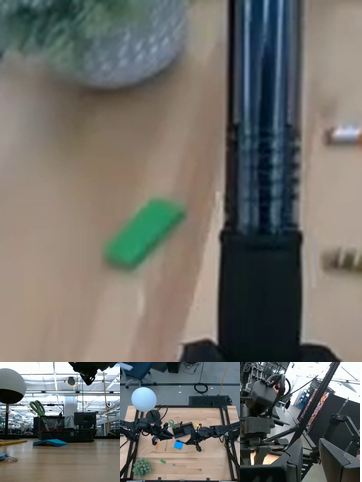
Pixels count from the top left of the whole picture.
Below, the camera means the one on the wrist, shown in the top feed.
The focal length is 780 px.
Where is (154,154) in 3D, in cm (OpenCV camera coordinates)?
(-1.6, -1.5, 46.2)

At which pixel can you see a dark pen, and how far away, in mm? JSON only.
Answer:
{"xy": [255, 120], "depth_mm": 101}

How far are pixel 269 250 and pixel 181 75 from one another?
42.0 cm

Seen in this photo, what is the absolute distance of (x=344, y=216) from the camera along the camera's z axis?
1.305 feet

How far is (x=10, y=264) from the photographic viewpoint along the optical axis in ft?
1.386

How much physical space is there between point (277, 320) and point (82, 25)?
0.357m

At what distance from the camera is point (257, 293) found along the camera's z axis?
0.099 m

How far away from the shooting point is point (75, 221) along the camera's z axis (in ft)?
1.429

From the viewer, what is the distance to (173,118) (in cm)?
48.2

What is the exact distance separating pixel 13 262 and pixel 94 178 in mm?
71

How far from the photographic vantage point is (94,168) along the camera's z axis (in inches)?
18.27

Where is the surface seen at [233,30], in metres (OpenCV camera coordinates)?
(0.007, -0.019, 0.102)

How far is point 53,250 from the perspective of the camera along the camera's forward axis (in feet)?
1.389

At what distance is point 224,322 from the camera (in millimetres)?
101
